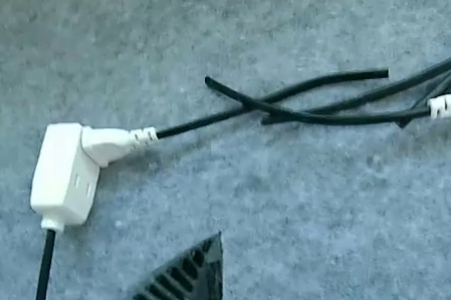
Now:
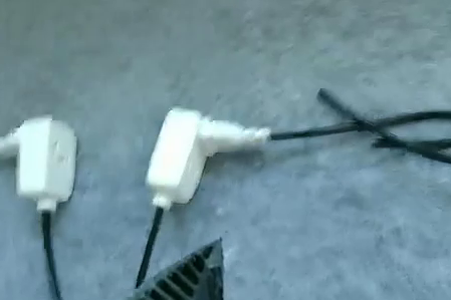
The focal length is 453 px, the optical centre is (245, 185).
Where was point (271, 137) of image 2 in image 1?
[159, 135]
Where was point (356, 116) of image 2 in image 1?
[243, 97]
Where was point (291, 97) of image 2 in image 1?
[177, 92]
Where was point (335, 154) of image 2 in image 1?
[229, 140]
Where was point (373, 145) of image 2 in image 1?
[264, 124]
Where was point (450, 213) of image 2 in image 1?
[351, 177]
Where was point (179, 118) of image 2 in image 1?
[58, 134]
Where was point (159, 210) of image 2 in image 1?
[50, 235]
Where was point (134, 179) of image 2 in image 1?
[27, 208]
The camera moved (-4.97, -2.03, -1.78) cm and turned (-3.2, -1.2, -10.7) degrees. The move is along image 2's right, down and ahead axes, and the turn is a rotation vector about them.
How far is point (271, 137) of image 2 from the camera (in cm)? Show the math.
Match in image 1: (159, 135)
Lens distortion: small
Without the rotation = (159, 135) rotated by (3.2, 1.2, 10.7) degrees = (181, 95)
Shift in x = 181 - 271 = -90 px
Pixels from centre = 181 - 245 = -64 px
Depth = (focal length × move right - pixels from centre × move ahead) / shift = (453 × (-4.97) - (-64) × (-1.78)) / (-90) = (-2251.41 - 113.92) / (-90) = -2365.33 / (-90) = 26.3 cm
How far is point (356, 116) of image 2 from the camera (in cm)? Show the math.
Match in image 1: (243, 97)
Lens distortion: small
Without the rotation = (243, 97) rotated by (3.2, 1.2, 10.7) degrees = (271, 73)
Shift in x = 271 - 356 = -85 px
Pixels from centre = 271 - 245 = 26 px
Depth = (focal length × move right - pixels from centre × move ahead) / shift = (453 × (-4.97) - 26 × (-1.78)) / (-85) = (-2251.41 - (-46.28)) / (-85) = -2205.13 / (-85) = 25.9 cm
